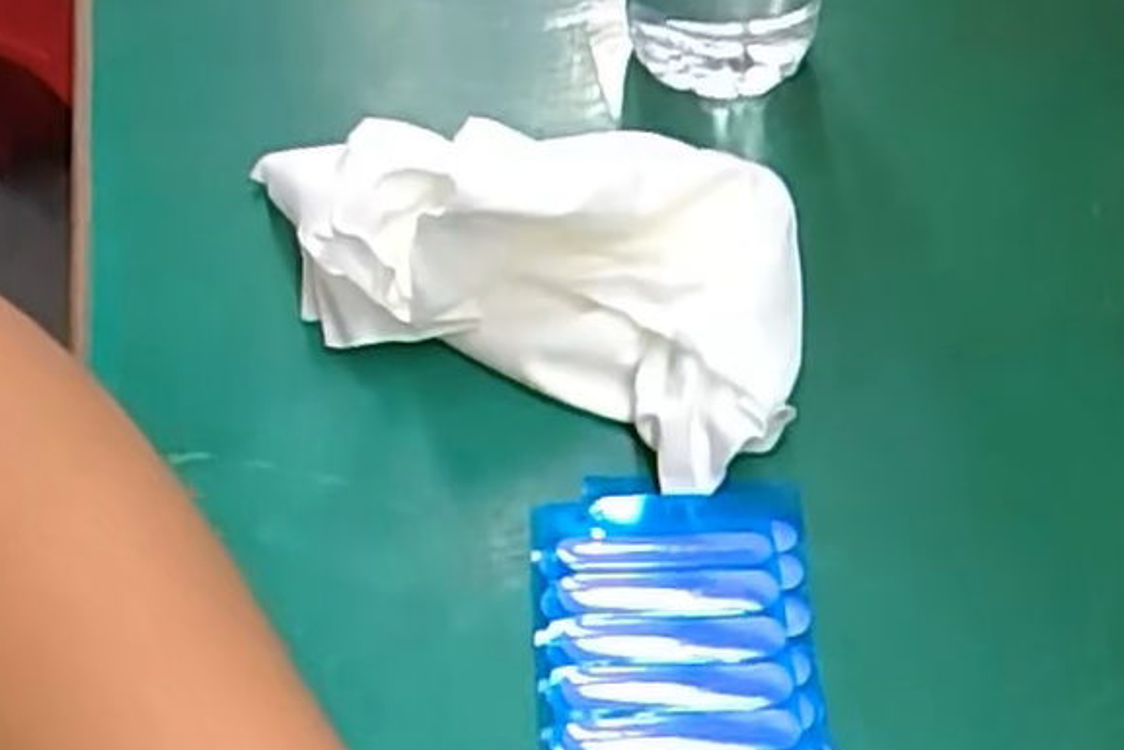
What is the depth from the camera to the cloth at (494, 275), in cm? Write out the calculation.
Edges: (254, 166), (793, 398)
Actual span across the line of sight ≈ 15.8 cm
Span in pixels = sqrt((793 - 254)^2 + (398 - 166)^2) = 587 px
Focal length ≈ 1320 px
Depth = focal length * actual span / span in pixels = 1320 * 15.8 / 587 = 35.5 cm
